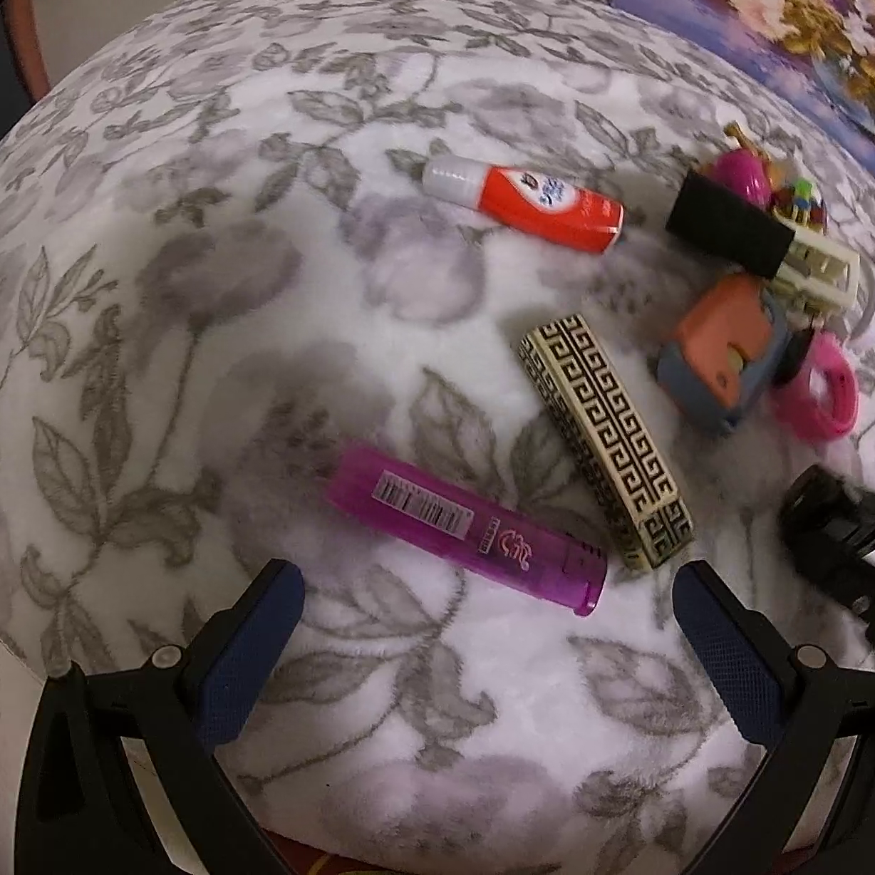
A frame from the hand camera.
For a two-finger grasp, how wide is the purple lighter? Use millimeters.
18 mm.
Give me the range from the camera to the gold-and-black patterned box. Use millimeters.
125 mm.
